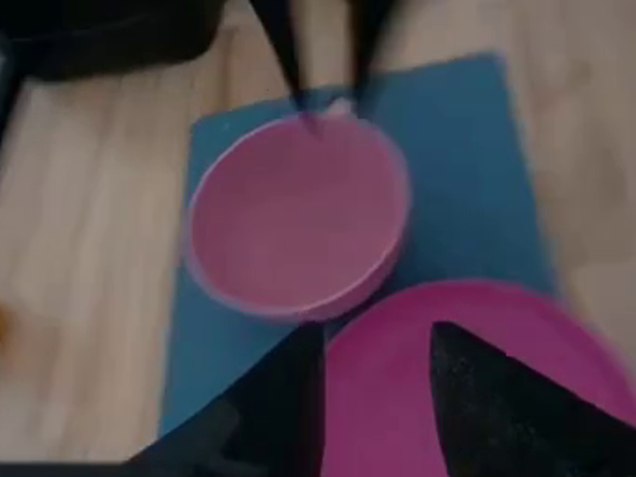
<question>how much farther is point <127, 77> compared to point <421, 119></question>
<answer>Point <127, 77> sits 149 mm further back.</answer>
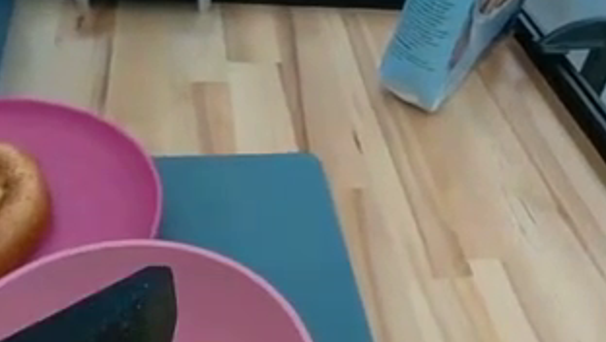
<question>how much farther is point <329, 61> compared to point <218, 158></question>
<answer>Point <329, 61> sits 109 mm further back.</answer>
